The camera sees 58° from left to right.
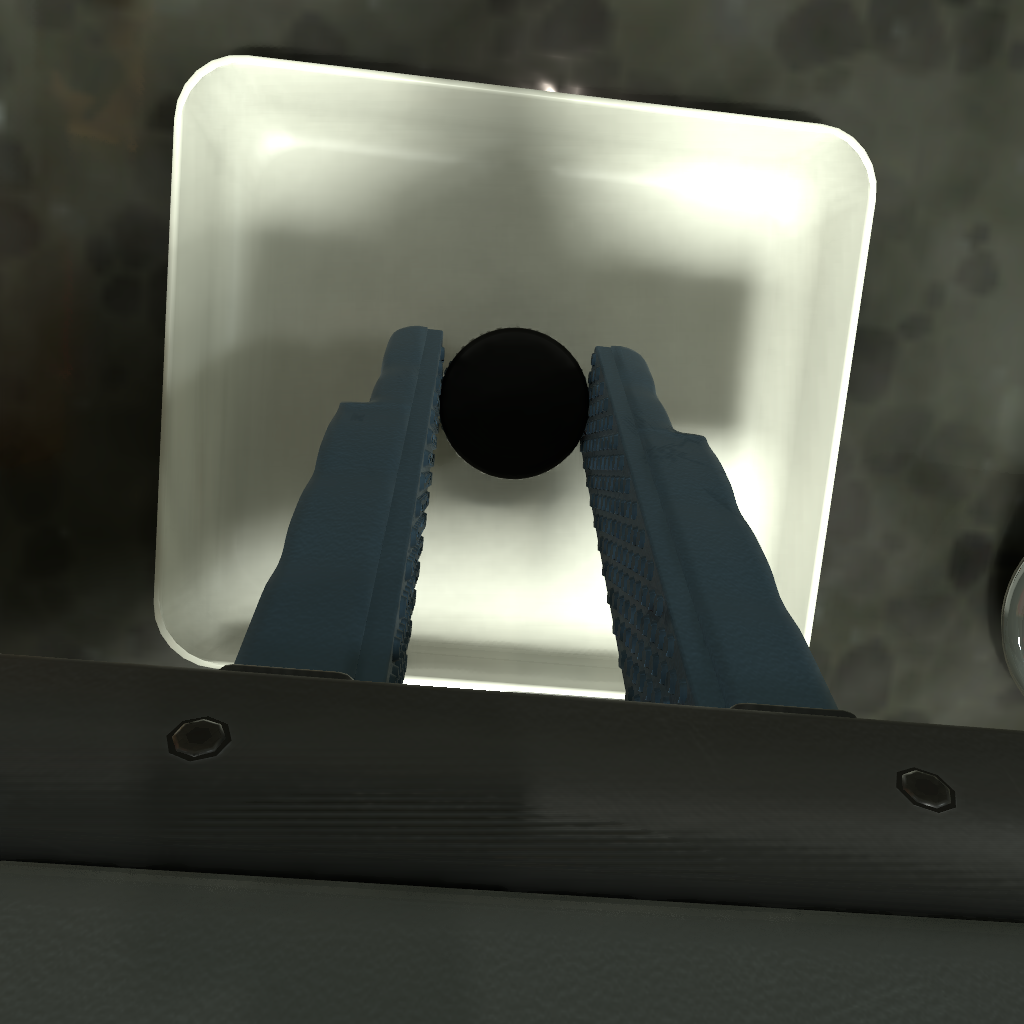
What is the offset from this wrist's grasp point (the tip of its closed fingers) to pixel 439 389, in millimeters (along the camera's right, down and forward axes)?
(-15, 3, -23)

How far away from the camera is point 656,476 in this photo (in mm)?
145

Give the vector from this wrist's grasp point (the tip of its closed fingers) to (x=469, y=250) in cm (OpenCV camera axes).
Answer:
(-1.1, -3.7, 2.3)

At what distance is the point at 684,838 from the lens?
68 mm

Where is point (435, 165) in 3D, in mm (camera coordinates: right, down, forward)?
(-19, -85, 226)

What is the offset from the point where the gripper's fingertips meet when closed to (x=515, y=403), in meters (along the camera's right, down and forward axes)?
(0.000, 0.005, -0.010)

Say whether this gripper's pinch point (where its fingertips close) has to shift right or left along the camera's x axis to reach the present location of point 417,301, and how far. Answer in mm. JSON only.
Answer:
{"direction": "left", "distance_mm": 24}

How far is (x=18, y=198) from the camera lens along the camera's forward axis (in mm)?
224

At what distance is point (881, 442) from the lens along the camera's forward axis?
244mm

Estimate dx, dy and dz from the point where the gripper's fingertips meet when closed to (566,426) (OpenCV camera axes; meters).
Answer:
(0.011, 0.009, -0.008)

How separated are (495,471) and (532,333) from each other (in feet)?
0.100

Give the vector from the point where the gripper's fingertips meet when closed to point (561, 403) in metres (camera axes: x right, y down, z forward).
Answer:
(0.010, 0.005, -0.009)

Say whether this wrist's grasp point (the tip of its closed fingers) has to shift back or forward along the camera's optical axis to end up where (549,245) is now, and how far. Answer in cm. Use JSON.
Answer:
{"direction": "forward", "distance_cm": 2.4}

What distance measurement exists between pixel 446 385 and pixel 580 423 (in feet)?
0.098

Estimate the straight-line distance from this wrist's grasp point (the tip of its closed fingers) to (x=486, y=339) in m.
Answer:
0.016

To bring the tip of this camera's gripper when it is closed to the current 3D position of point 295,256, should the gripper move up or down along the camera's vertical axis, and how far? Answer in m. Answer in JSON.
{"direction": "up", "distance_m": 0.035}

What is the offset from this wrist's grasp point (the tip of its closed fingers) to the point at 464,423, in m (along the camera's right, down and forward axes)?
(-0.011, 0.009, -0.009)

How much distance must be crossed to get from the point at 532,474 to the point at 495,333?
1.22 inches

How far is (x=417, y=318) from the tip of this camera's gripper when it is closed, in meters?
0.040

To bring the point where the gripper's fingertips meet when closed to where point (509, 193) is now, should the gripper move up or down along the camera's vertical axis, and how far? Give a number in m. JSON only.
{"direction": "up", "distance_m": 0.051}
